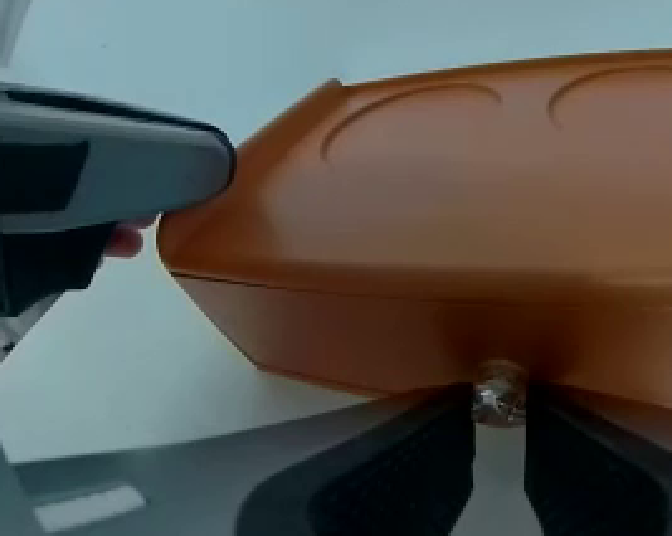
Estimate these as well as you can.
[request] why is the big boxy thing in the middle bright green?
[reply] It's orange-brown, not green.
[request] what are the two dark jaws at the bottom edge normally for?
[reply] Gripping and holding objects.
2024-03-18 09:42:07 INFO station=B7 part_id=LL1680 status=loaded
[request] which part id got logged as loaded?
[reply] The logged part id is LL1680.
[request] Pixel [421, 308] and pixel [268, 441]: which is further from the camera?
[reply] pixel [421, 308]
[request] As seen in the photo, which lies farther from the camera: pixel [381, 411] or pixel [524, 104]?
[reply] pixel [524, 104]
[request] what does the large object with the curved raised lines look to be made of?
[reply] It looks like smooth moulded plastic.
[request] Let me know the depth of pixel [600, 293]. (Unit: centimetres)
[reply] 7.8 centimeters
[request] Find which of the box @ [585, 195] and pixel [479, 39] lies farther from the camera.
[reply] pixel [479, 39]
